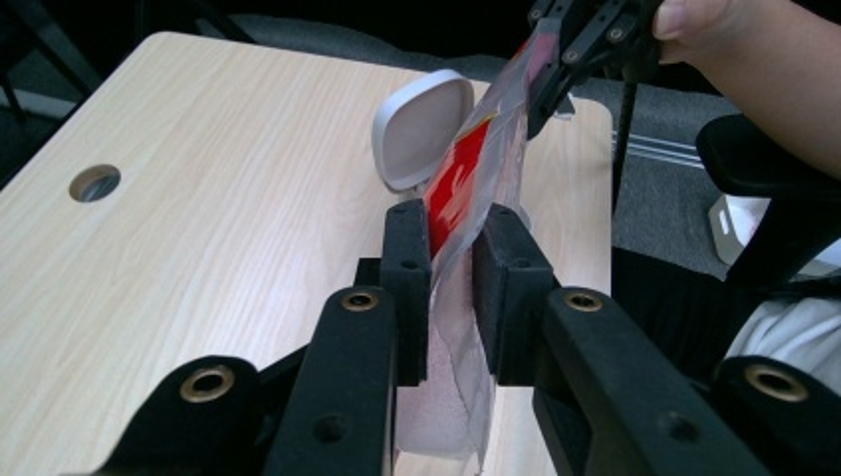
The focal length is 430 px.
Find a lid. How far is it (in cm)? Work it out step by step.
Location: (421, 114)
Endpoints: (382, 180), (449, 70)
Size in pixels = sqrt((449 - 382)^2 + (180 - 70)^2) = 129 px
True size ≈ 7.8 cm
Depth = focal length * true size / size in pixels = 430 * 7.8 / 129 = 26.0 cm
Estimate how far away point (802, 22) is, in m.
0.297
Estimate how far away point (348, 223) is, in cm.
41.3
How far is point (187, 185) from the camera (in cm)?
43.5
